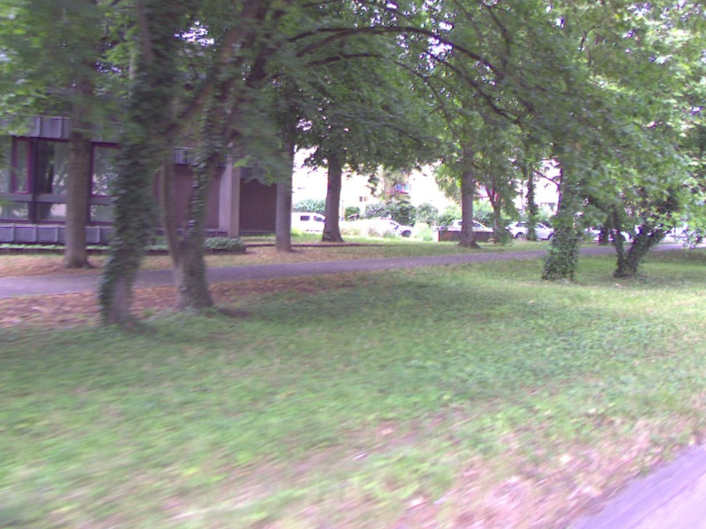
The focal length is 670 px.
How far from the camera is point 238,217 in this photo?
32790mm

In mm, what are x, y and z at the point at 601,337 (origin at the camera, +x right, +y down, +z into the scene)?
(2906, 818, 8553)

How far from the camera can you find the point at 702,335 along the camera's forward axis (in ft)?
29.2

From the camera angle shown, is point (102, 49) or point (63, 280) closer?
point (102, 49)

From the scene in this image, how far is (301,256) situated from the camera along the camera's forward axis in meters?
20.6

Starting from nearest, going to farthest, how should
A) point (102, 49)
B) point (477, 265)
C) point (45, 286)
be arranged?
1. point (102, 49)
2. point (45, 286)
3. point (477, 265)

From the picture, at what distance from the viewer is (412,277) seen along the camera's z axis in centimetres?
1526

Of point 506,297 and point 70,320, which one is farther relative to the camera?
point 506,297

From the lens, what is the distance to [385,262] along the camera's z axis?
18.8m

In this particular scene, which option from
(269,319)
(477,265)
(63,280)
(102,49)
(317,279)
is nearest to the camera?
(102,49)

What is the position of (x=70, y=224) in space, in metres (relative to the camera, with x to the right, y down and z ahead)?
(-6.65, -0.89, 15.16)

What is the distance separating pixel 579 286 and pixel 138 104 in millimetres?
10153

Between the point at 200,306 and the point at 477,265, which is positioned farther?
the point at 477,265

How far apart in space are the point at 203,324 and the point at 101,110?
4.56 metres

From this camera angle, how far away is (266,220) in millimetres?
33585

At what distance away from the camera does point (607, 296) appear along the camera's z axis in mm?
12893

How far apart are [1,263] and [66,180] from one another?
7.87ft

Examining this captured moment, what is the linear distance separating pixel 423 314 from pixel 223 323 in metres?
3.17

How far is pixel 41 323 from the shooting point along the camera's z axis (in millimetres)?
8734

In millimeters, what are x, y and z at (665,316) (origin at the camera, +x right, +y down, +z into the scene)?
(4303, 668, 10152)

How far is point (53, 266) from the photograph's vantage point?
14819mm

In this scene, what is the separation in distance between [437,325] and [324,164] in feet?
34.8

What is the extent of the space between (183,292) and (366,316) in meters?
2.78
